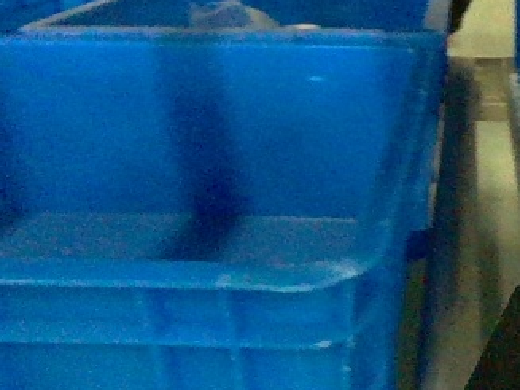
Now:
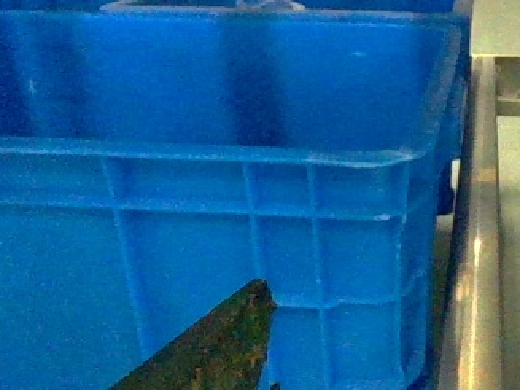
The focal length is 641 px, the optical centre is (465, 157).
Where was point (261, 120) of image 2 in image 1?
[211, 152]
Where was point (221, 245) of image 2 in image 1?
[120, 379]
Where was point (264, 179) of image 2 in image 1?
[167, 303]
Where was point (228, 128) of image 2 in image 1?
[174, 162]
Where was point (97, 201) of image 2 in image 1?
out of view
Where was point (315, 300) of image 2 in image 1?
out of view
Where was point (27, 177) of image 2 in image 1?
out of view
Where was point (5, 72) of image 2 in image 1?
out of view
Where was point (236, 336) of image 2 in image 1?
on the gripper
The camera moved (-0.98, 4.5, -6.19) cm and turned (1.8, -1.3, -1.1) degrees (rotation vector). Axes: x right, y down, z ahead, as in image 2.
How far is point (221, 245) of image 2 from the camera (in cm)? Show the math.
Match in image 1: (120, 379)
Lens distortion: small
Corrected for the turn = (120, 379) rotated by (-1.8, 1.3, 1.1) degrees = (130, 392)
Disparity in y = 392 − 245 = 147 px
Pixels from centre = 392 − 157 = 235 px
Depth = (focal length × move down − pixels from centre × move ahead) / disparity = (641 × 4.5 − 235 × (-6.19)) / 147 = (2884.5 − (-1454.65)) / 147 = 4339.15 / 147 = 29.5 cm
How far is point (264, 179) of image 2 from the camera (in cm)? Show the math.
Match in image 1: (167, 303)
Lens distortion: small
Corrected for the turn = (167, 303) rotated by (-1.8, 1.3, 1.1) degrees = (179, 317)
Disparity in y = 317 − 179 = 138 px
Pixels from centre = 317 − 157 = 160 px
Depth = (focal length × move down − pixels from centre × move ahead) / disparity = (641 × 4.5 − 160 × (-6.19)) / 138 = (2884.5 − (-990.4)) / 138 = 3874.9 / 138 = 28.1 cm
